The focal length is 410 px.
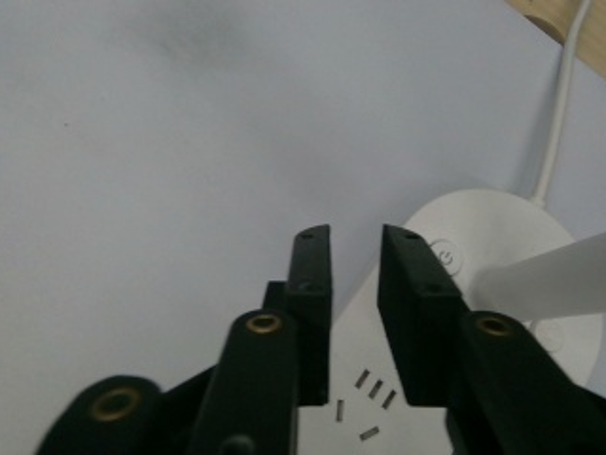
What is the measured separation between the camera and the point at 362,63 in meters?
0.235

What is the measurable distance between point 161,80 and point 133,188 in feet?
0.205

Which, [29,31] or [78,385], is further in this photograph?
[29,31]

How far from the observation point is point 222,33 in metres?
0.232

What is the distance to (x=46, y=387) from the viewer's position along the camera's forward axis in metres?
0.174

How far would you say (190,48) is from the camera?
22.8 cm

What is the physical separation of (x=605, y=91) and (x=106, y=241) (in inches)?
11.58

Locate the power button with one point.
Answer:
(445, 256)

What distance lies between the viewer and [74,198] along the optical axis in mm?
198

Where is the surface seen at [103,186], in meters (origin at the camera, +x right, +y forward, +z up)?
(-0.096, 0.201, 0.020)

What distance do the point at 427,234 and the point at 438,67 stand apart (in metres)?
0.116

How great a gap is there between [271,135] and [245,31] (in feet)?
0.222

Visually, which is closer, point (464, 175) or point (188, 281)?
point (188, 281)

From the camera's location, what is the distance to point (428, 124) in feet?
0.745

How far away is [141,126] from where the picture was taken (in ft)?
0.695

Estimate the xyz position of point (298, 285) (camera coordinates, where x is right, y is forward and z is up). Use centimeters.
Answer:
(-0.1, 8.0, -1.1)

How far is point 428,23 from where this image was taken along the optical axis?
0.814ft

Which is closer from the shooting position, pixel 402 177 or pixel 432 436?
pixel 432 436
